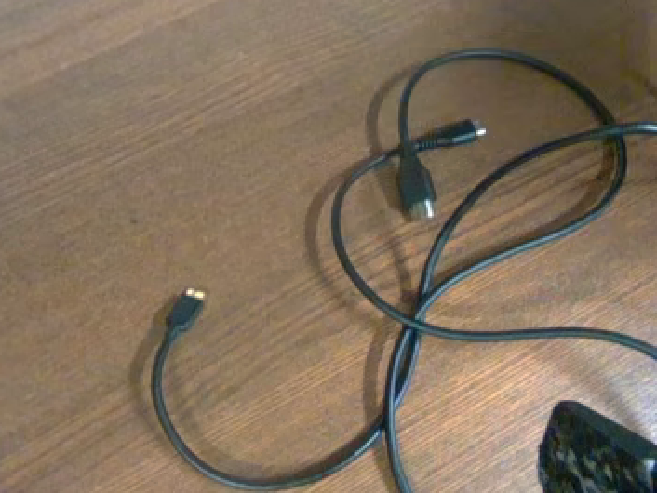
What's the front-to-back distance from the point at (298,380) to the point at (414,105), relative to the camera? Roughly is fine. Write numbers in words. nine centimetres
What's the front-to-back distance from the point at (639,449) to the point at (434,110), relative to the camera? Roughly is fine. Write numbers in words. thirty-five centimetres
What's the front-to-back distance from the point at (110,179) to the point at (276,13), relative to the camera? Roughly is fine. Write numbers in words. seven centimetres
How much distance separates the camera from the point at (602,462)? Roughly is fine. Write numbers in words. nine centimetres
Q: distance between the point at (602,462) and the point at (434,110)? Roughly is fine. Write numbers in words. thirty-seven centimetres
